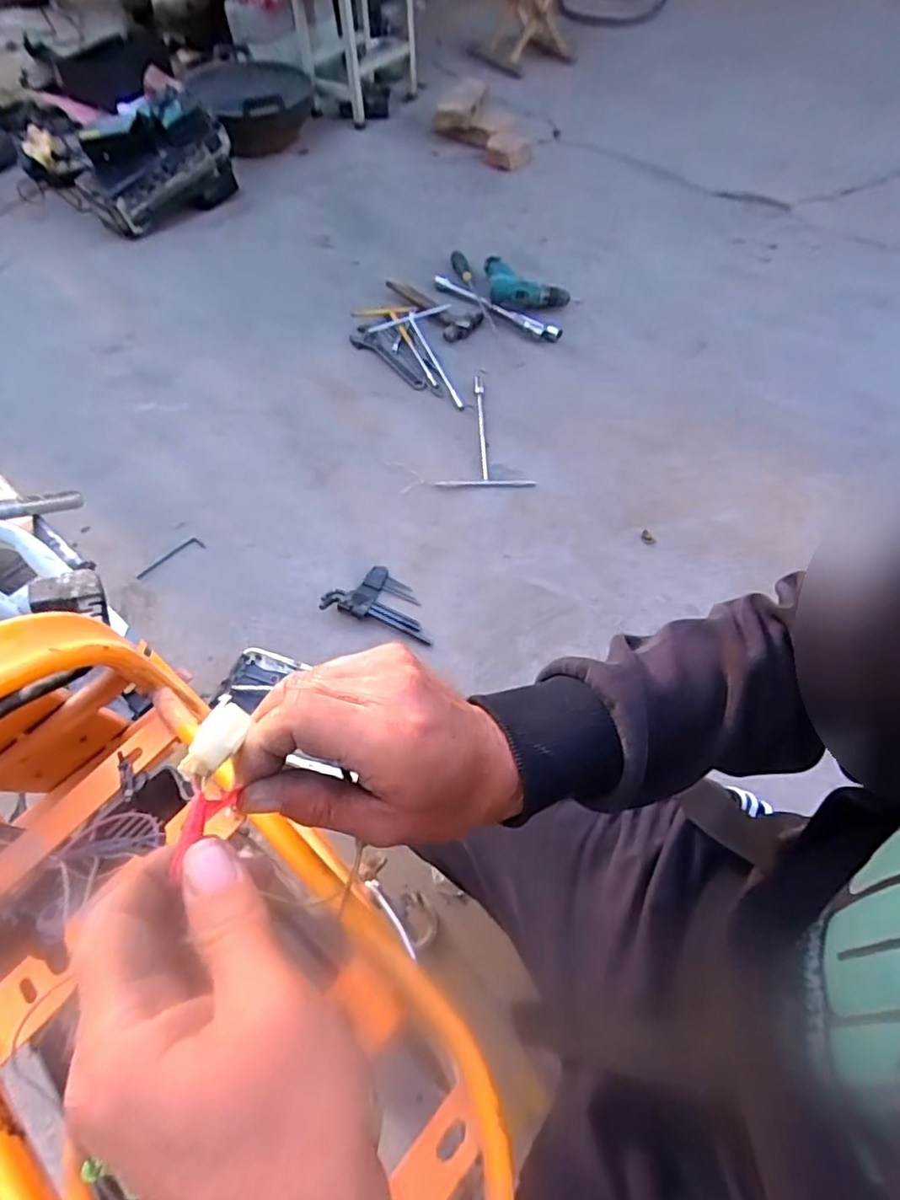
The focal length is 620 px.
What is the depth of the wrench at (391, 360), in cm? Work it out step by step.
Opposite edges: (352, 332), (429, 386)
Actual size across the view ≈ 20.0 cm
Size in the image = sqrt((429 - 352)^2 + (386 - 332)^2) = 94 px
Depth = focal length * actual size / size in the image = 620 * 20.0 / 94 = 131.9 cm
